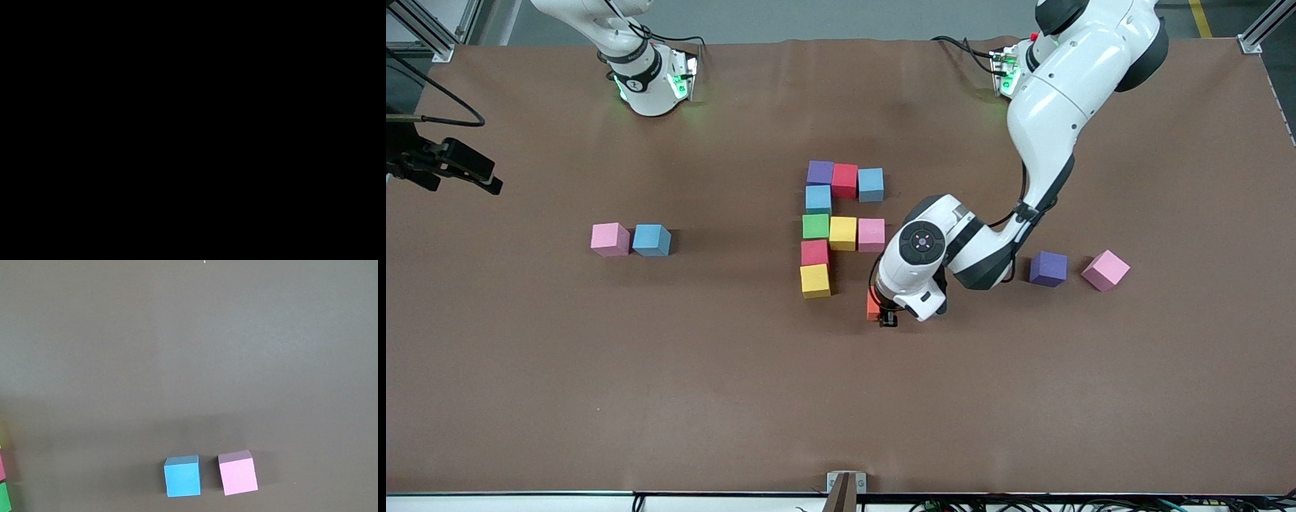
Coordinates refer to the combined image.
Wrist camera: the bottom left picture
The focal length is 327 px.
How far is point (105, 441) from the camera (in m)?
0.643
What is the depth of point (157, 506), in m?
0.657
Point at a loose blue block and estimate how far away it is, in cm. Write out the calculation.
Location: (183, 476)
Endpoints: (164, 477), (201, 475)
Size in pixels = √((201 - 164)² + (477 - 475)²) = 37 px
Real size ≈ 6.5 cm
Depth = focal length · real size / size in pixels = 327 · 6.5 / 37 = 57.4 cm
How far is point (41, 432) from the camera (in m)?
0.645
